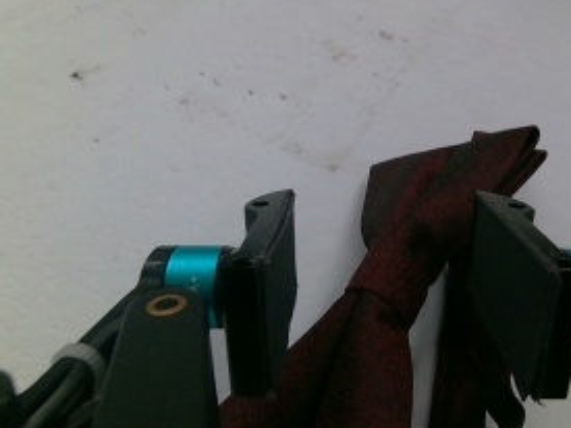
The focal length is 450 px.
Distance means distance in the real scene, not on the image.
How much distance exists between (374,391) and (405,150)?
4.27 inches

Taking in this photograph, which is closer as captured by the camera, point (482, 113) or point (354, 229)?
point (354, 229)

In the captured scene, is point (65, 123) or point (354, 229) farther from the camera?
point (65, 123)

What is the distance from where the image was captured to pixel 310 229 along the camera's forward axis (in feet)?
0.50

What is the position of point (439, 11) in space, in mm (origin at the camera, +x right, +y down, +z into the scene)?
(87, -115, 244)

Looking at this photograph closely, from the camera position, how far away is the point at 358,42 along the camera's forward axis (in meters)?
0.22

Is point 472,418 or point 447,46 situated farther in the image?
point 447,46

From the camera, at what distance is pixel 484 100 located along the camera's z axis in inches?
7.73

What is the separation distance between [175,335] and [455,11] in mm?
252

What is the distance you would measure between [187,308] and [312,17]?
0.684 ft

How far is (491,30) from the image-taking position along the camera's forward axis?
23.3 centimetres

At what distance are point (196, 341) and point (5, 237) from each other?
0.12 metres

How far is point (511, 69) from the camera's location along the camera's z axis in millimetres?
212

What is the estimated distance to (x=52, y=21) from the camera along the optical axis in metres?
0.23

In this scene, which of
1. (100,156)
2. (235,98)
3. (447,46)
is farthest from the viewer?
(447,46)

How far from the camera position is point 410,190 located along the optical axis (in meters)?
0.13

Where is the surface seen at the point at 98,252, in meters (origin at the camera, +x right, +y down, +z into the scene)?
(-0.058, 0.012, 0.150)

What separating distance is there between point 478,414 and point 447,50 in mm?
182

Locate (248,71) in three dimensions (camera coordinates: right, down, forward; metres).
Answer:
(-0.016, -0.065, 0.207)

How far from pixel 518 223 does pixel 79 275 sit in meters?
0.12

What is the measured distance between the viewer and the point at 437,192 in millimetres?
130

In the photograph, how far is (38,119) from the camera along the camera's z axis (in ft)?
0.61

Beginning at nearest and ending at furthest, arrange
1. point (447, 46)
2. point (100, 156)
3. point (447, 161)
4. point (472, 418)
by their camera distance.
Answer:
1. point (472, 418)
2. point (447, 161)
3. point (100, 156)
4. point (447, 46)
